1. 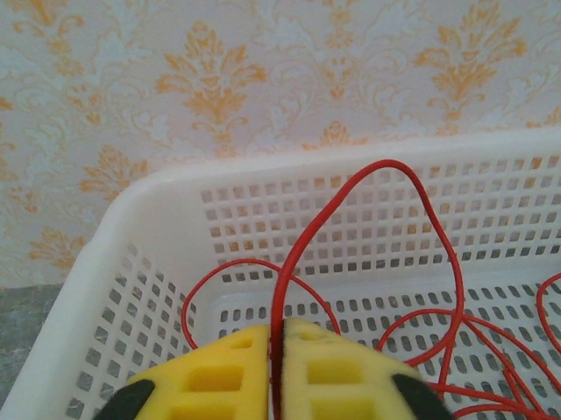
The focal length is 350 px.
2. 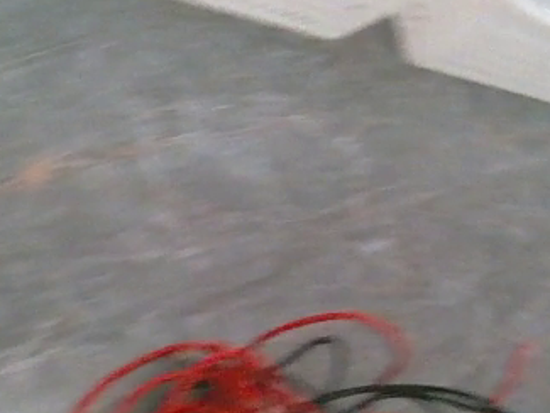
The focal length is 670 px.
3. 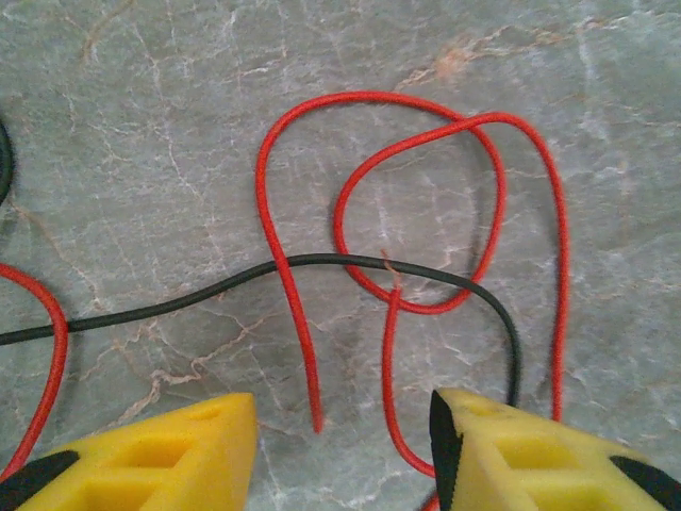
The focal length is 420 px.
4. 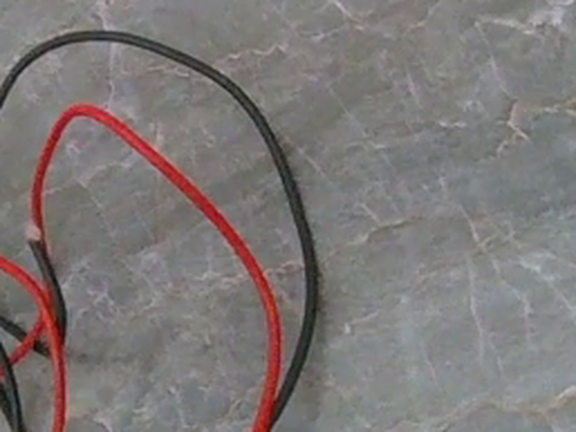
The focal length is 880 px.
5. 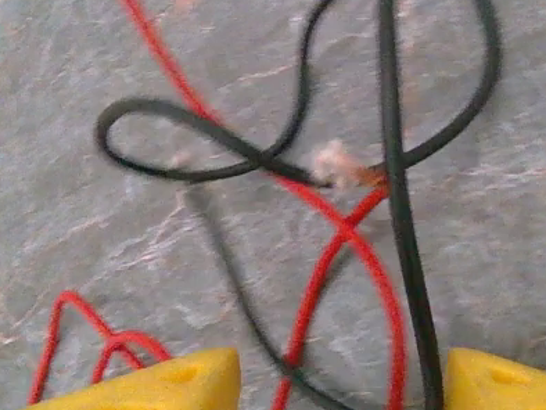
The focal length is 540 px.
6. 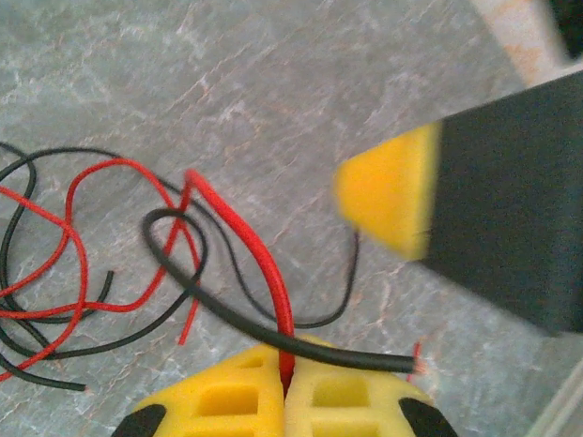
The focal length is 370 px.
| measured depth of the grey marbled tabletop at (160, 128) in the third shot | 13 centimetres |
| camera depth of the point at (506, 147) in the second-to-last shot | 11 centimetres |
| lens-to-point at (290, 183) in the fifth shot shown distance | 15 centimetres |
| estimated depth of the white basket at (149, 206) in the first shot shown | 21 centimetres |
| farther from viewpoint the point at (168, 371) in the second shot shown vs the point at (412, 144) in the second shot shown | the point at (412, 144) in the second shot shown |
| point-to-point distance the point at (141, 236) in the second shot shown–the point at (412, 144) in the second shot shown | 23 centimetres |
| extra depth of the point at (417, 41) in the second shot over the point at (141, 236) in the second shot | 18 centimetres |
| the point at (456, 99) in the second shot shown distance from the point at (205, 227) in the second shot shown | 27 centimetres |
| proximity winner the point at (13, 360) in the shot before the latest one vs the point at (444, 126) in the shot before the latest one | the point at (444, 126) in the shot before the latest one |
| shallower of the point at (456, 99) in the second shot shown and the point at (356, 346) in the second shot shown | the point at (356, 346) in the second shot shown |
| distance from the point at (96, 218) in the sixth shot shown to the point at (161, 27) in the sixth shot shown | 15 centimetres |
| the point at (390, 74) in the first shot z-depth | 19 centimetres |
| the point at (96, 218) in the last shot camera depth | 22 centimetres |
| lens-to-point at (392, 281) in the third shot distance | 15 centimetres |
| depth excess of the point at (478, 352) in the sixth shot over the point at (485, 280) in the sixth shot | 21 centimetres |
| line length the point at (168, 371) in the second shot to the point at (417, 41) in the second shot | 32 centimetres |
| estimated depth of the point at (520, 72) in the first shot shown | 19 centimetres |
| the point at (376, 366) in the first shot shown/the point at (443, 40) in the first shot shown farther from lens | the point at (443, 40) in the first shot shown |
